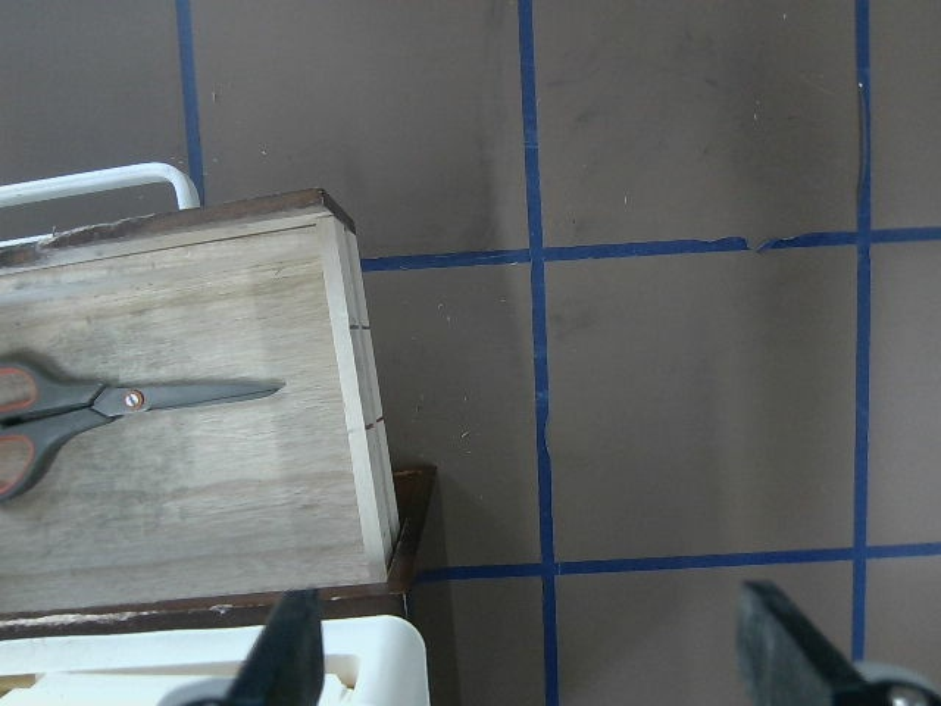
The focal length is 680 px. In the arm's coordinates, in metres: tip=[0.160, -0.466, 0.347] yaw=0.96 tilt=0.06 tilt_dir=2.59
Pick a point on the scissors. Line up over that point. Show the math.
Scissors: pixel (44, 411)
Where the gripper would land: (496, 413)
Gap right in the image ≈ -0.253 m
Gap up in the image ≈ 0.024 m
Image right, in the arm's axes = (cos(yaw), sin(yaw)) = (cos(0.96), sin(0.96)) = (0.574, 0.819)
Image up, in the arm's axes = (-sin(yaw), cos(yaw)) = (-0.819, 0.574)
Move = gap right * image right + gap up * image up = -0.253 * (0.574, 0.819) + 0.024 * (-0.819, 0.574) = (-0.165, -0.193) m
New position = tip + move = (0.160, -0.466) + (-0.165, -0.193) = (-0.005, -0.659) m
Distance to move = sqrt((-0.165)^2 + (-0.193)^2) = 0.254 m
Lined up before moving (within 0.02 m)? 0.254 >= 0.02, so no
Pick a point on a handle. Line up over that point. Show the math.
Handle: pixel (152, 172)
Where the gripper would land: (496, 413)
Gap right in the image ≈ -0.177 m
Gap up in the image ≈ 0.148 m
Image right, in the arm's axes = (cos(yaw), sin(yaw)) = (cos(0.96), sin(0.96)) = (0.574, 0.819)
Image up, in the arm's axes = (-sin(yaw), cos(yaw)) = (-0.819, 0.574)
Move = gap right * image right + gap up * image up = -0.177 * (0.574, 0.819) + 0.148 * (-0.819, 0.574) = (-0.223, -0.060) m
New position = tip + move = (0.160, -0.466) + (-0.223, -0.060) = (-0.063, -0.526) m
Distance to move = sqrt((-0.223)^2 + (-0.060)^2) = 0.231 m
Lined up before moving (within 0.02 m)? 0.231 >= 0.02, so no
